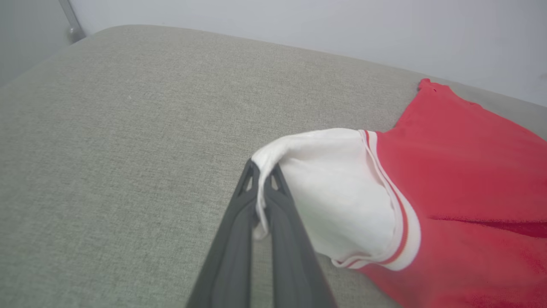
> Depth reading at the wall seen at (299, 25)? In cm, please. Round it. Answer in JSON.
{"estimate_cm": 55}
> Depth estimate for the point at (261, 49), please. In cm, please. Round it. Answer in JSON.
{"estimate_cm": 38}
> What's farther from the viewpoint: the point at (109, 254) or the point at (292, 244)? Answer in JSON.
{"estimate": "point at (109, 254)"}
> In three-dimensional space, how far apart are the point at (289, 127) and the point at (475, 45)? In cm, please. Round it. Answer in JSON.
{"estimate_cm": 66}
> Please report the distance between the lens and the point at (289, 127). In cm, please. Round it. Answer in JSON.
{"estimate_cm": 24}
